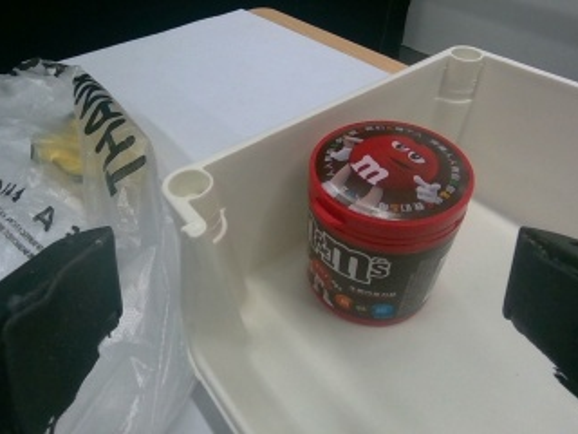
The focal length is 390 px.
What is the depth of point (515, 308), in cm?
8.5
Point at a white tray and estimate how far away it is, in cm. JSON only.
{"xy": [302, 371], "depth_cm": 17.5}
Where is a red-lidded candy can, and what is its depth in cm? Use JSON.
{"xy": [391, 170], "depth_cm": 15.0}
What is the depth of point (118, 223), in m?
0.195
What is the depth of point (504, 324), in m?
0.187
